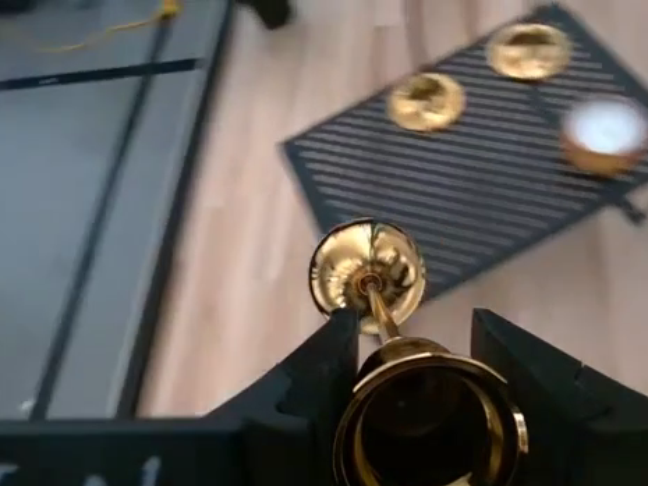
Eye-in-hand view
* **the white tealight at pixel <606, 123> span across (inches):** 2.3
